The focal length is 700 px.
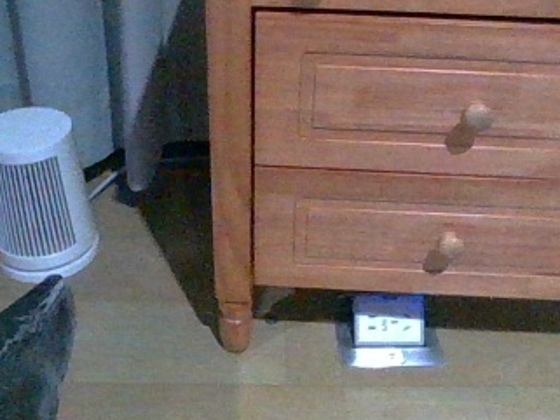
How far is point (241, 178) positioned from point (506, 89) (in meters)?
0.247

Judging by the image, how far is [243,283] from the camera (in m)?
0.725

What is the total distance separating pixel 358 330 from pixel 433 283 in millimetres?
116

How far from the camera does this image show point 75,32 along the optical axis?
87.3 cm

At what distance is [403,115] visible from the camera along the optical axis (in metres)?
0.604

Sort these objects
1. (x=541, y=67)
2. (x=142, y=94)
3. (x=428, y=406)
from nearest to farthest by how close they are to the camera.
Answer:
(x=541, y=67) → (x=428, y=406) → (x=142, y=94)

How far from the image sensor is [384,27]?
1.827 ft

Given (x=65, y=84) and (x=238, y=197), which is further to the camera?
(x=65, y=84)

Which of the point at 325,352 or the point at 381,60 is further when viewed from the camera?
the point at 325,352

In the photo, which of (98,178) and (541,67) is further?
(98,178)

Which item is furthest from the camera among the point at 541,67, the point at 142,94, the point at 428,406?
the point at 142,94

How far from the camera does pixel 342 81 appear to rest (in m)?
0.588

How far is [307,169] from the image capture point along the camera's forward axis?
2.106 feet

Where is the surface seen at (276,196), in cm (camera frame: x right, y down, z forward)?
(-0.3, -1.4, 66.2)

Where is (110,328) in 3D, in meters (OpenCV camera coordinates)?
(-0.200, 0.139, 0.837)

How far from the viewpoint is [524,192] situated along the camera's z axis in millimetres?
642

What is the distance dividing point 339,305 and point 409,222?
8.92 inches

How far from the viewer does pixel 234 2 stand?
0.548 metres

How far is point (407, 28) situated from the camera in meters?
0.555

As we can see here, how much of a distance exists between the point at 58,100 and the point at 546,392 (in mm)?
689

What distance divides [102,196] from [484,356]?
59.5 centimetres

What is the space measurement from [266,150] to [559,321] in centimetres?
45.3

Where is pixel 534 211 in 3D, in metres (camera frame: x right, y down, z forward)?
(0.240, 0.001, 0.653)
